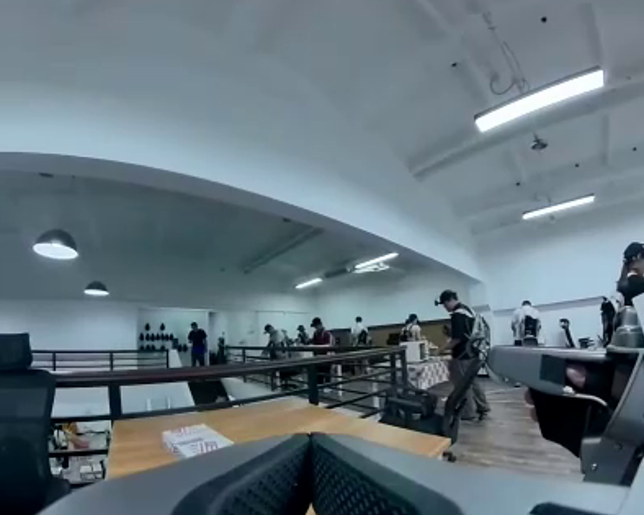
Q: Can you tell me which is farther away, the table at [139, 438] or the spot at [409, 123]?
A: the spot at [409, 123]
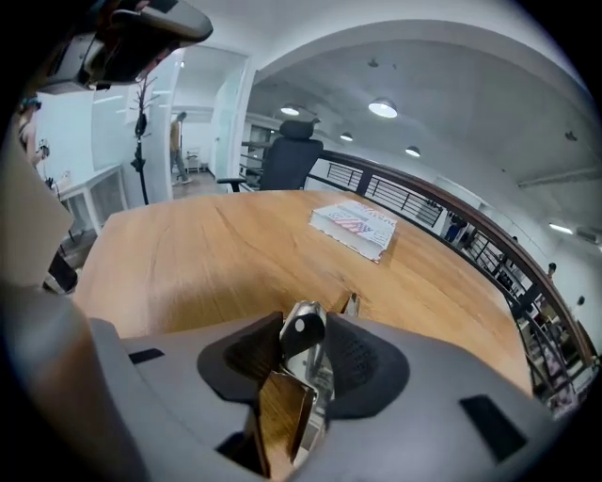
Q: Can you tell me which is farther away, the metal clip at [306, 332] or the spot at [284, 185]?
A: the spot at [284, 185]
